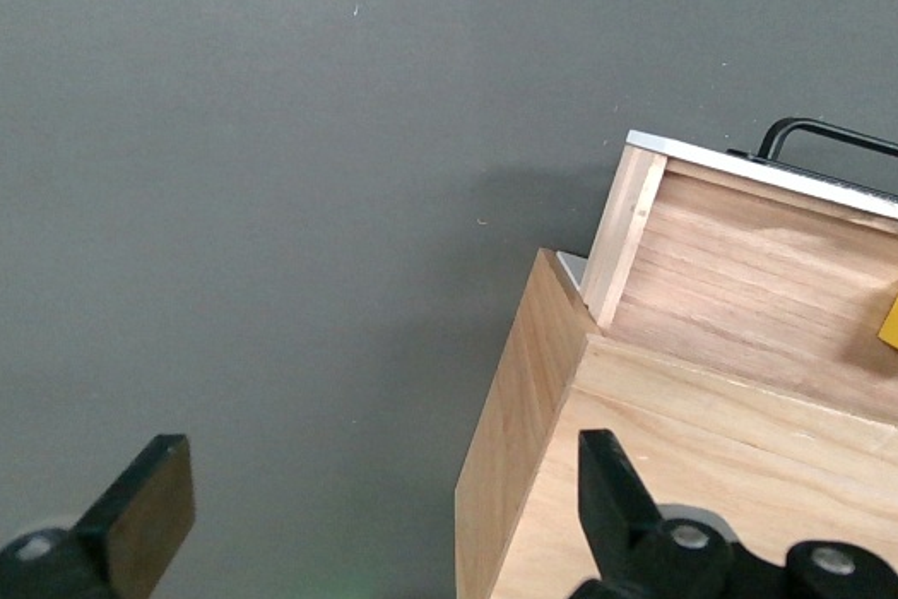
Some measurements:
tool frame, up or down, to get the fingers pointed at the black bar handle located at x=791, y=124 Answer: Up.
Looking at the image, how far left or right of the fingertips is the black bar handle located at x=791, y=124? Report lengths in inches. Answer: 9.2 inches to the right.
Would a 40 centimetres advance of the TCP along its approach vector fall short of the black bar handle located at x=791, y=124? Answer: Nope.
